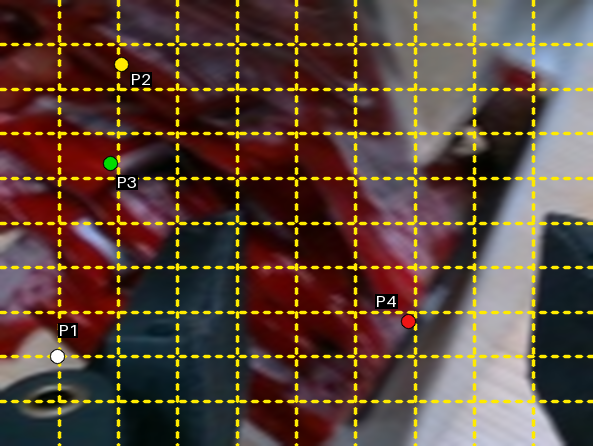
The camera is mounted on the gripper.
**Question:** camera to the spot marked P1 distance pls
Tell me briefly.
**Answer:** Approximately 228 mm.

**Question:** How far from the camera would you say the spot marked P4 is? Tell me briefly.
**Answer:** Approximately 137 mm.

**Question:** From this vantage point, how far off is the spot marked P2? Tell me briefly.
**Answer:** Estimated at 113 mm.

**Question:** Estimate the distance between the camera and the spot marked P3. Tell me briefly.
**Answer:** The depth is 132 mm.

